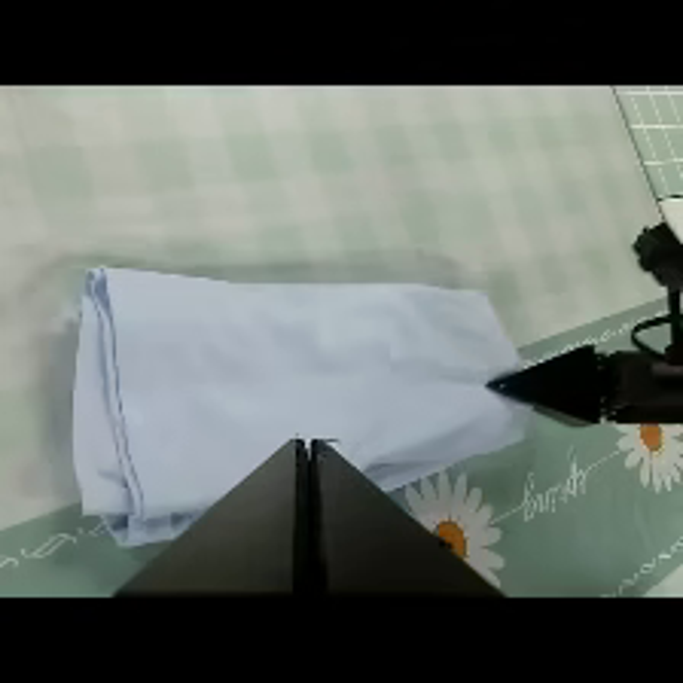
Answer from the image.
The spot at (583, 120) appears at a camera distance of 836 mm.
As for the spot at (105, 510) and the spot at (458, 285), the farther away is the spot at (458, 285).
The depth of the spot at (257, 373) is 526 mm.
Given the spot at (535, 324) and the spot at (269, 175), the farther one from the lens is the spot at (535, 324).
